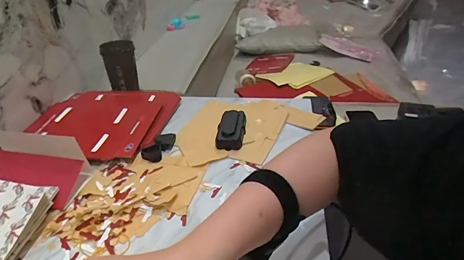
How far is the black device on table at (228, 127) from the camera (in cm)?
64.8
